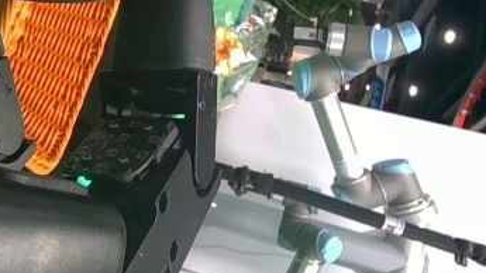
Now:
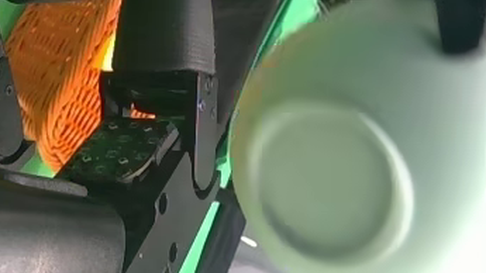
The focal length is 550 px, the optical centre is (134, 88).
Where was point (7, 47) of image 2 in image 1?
out of view
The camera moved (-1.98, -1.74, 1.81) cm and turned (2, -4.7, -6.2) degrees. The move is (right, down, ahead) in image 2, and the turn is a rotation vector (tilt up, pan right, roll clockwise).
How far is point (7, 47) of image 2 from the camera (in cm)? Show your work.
Match in image 1: out of view, so can't triangulate
Depth by eye ≈ 42.8 cm
